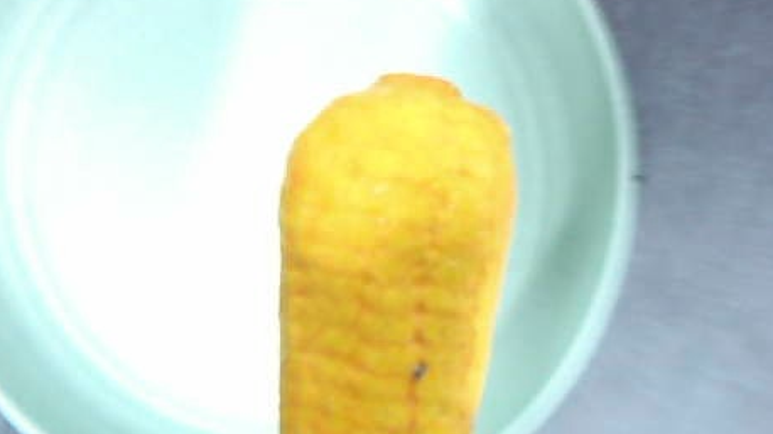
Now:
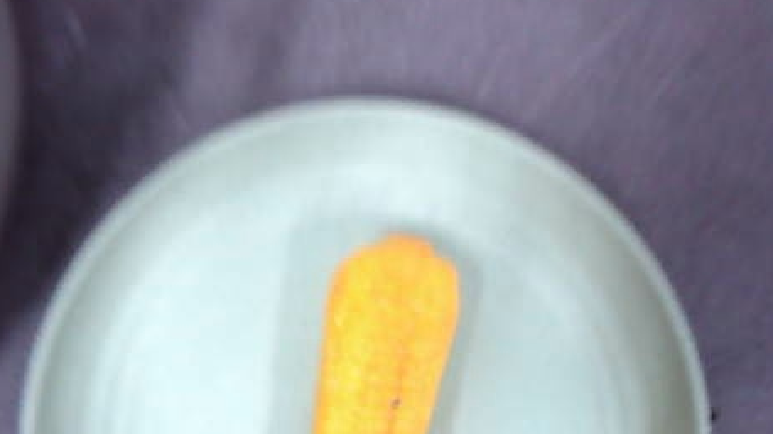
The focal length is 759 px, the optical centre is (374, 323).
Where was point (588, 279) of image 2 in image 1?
[534, 32]
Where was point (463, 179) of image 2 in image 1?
out of view
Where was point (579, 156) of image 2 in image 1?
out of view
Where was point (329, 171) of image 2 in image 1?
out of view
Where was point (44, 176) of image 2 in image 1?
out of view
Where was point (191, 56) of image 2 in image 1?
out of view
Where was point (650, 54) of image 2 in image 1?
out of view
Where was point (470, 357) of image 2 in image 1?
hidden
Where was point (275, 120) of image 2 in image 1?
out of view
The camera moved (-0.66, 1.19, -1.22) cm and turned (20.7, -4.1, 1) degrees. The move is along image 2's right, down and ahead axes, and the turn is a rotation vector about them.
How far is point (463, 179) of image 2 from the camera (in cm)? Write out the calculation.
Match in image 1: out of view, so can't triangulate
Depth by eye ~ 24.4 cm
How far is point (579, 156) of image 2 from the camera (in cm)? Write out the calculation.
Match in image 1: out of view, so can't triangulate
Depth by eye ~ 26.2 cm
